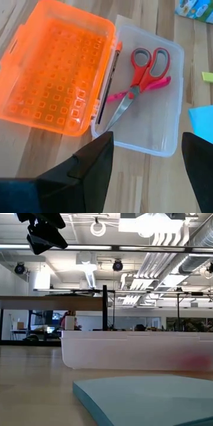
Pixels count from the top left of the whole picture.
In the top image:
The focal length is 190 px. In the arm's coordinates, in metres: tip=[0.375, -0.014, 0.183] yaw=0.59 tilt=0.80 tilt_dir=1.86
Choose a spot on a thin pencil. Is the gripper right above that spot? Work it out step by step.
Thin pencil: pixel (109, 80)
Where the gripper would land: (102, 171)
Offset right in the image ≈ -0.002 m
Offset up in the image ≈ 0.137 m
Image right, in the arm's axes = (cos(yaw), sin(yaw)) = (cos(0.59), sin(0.59)) = (0.831, 0.556)
Image up, in the arm's axes = (-sin(yaw), cos(yaw)) = (-0.556, 0.831)
Move = offset right × image right + offset up × image up = -0.002 × (0.831, 0.556) + 0.137 × (-0.556, 0.831) = (-0.078, 0.113) m
New position = tip + move = (0.375, -0.014) + (-0.078, 0.113) = (0.297, 0.099) m
Length of the move = √((-0.078)² + 0.113²) = 0.137 m
Lined up (within 0.02 m)? 0.137 ≥ 0.02, so no
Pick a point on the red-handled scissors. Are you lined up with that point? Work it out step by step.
Red-handled scissors: pixel (144, 70)
Where the gripper would land: (102, 171)
Offset right in the image ≈ 0.060 m
Offset up in the image ≈ 0.173 m
Image right, in the arm's axes = (cos(yaw), sin(yaw)) = (cos(0.59), sin(0.59)) = (0.831, 0.556)
Image up, in the arm's axes = (-sin(yaw), cos(yaw)) = (-0.556, 0.831)
Move = offset right × image right + offset up × image up = 0.060 × (0.831, 0.556) + 0.173 × (-0.556, 0.831) = (-0.046, 0.177) m
New position = tip + move = (0.375, -0.014) + (-0.046, 0.177) = (0.329, 0.163) m
Length of the move = √((-0.046)² + 0.177²) = 0.183 m
Lined up (within 0.02 m)? 0.183 ≥ 0.02, so no
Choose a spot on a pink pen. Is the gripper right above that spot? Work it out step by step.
Pink pen: pixel (160, 83)
Where the gripper would land: (102, 171)
Offset right in the image ≈ 0.094 m
Offset up in the image ≈ 0.155 m
Image right, in the arm's axes = (cos(yaw), sin(yaw)) = (cos(0.59), sin(0.59)) = (0.831, 0.556)
Image up, in the arm's axes = (-sin(yaw), cos(yaw)) = (-0.556, 0.831)
Move = offset right × image right + offset up × image up = 0.094 × (0.831, 0.556) + 0.155 × (-0.556, 0.831) = (-0.008, 0.181) m
New position = tip + move = (0.375, -0.014) + (-0.008, 0.181) = (0.367, 0.167) m
Length of the move = √((-0.008)² + 0.181²) = 0.181 m
Lined up (within 0.02 m)? 0.181 ≥ 0.02, so no
